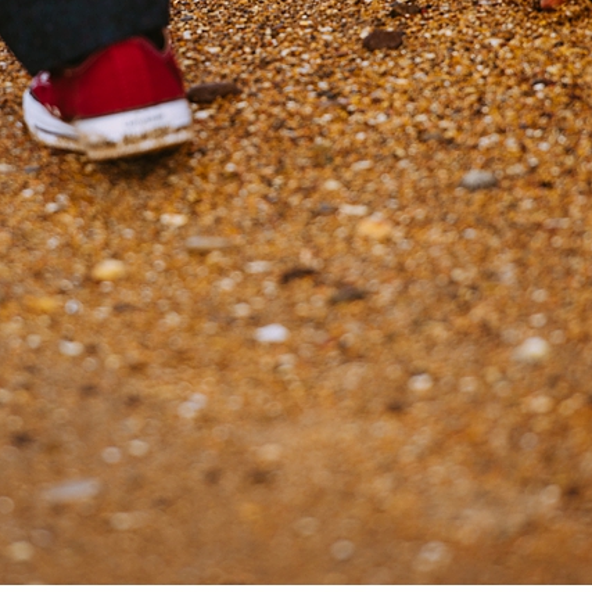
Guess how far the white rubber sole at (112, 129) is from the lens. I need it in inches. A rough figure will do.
49
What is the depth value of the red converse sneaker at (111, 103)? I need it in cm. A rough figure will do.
123
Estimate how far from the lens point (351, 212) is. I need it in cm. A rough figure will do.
123
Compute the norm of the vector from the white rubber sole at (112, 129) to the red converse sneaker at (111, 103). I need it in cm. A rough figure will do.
2
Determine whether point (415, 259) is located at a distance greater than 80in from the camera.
nope
